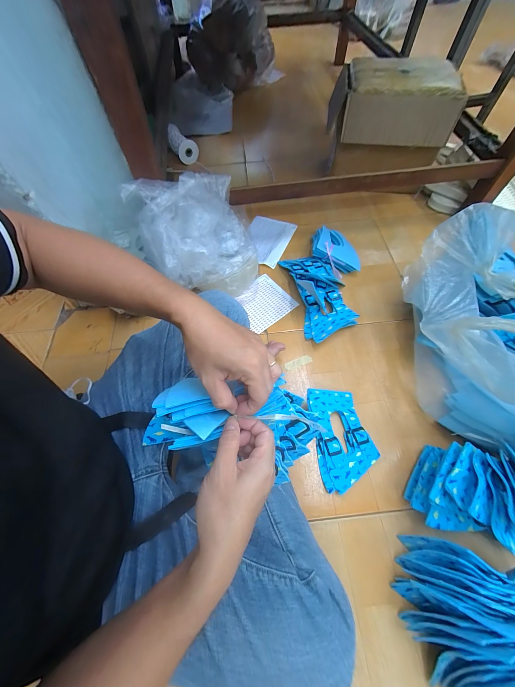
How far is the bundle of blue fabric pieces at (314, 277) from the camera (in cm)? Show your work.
Edge pixels: (318, 229), (352, 325)
Real size ≈ 27.8 cm
Size in pixels = √((352 − 318)² + (325 − 229)²) = 102 px
Focal length ≈ 250 px
Distance = focal length × real size ÷ size in pixels = 250 × 27.8 ÷ 102 = 68.1 cm
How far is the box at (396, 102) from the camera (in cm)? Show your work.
Edge pixels: (330, 100), (466, 103)
Real size ≈ 39.9 cm
Size in pixels = √((466 − 330)² + (103 − 100)²) = 136 px
Distance = focal length × real size ÷ size in pixels = 250 × 39.9 ÷ 136 = 73.3 cm
